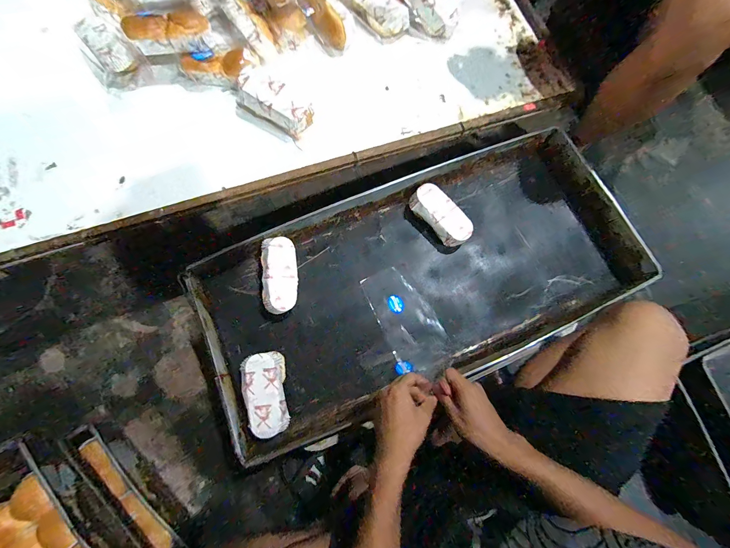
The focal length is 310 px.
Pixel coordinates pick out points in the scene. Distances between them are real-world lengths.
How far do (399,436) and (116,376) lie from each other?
71.4 centimetres

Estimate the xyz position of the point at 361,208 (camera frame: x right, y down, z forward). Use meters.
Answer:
(-0.007, -0.139, 0.651)

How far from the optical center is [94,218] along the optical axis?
51.9 cm

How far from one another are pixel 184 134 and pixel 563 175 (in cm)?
77.0

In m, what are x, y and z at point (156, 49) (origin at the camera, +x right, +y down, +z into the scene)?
(-0.365, -0.393, 0.543)

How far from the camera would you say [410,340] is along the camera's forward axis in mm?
604

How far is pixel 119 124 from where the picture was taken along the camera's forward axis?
577mm

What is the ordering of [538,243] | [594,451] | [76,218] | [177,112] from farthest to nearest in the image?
[538,243] → [177,112] → [76,218] → [594,451]

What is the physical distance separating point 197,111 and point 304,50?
0.797 ft

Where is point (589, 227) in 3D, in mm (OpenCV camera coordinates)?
(481, -98, 658)

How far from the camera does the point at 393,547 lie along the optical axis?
0.33 m

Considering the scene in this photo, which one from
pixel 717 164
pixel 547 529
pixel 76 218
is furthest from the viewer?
pixel 717 164

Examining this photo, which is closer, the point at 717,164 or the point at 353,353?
the point at 353,353

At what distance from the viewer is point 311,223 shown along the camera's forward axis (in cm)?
63.1

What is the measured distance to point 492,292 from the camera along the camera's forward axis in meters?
0.63

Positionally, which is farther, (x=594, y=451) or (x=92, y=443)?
(x=92, y=443)

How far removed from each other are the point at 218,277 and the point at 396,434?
44.4cm

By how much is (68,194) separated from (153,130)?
0.594ft

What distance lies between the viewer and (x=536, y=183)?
2.259ft

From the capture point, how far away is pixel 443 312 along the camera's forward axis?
618mm

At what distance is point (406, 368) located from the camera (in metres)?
0.56

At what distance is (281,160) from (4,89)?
0.55m
